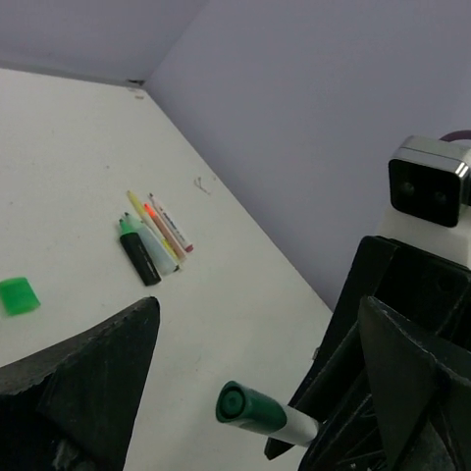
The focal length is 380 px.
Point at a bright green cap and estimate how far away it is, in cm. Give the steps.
Location: (18, 296)
Endpoints: (9, 278), (25, 311)
Size in pixels = √((25 − 9)² + (311 − 278)²) = 37 px
Real size ≈ 3.4 cm
Depth = focal length × real size / size in pixels = 380 × 3.4 / 37 = 34.9 cm
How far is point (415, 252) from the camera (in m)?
0.209
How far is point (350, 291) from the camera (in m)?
0.210
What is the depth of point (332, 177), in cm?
81.3
